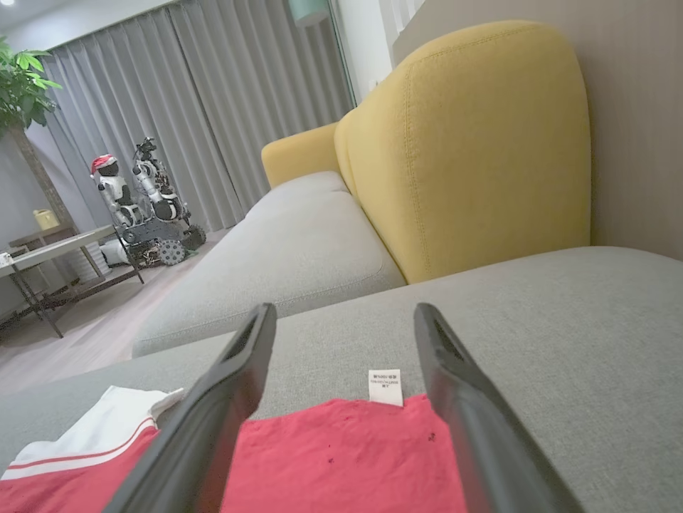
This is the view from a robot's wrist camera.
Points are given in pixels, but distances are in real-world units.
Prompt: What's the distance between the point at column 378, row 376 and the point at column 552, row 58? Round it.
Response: Close to 0.5 meters.

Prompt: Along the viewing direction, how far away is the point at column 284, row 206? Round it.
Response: Depth: 1.5 meters.

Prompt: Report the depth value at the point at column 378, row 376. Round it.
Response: It's 0.3 meters away.

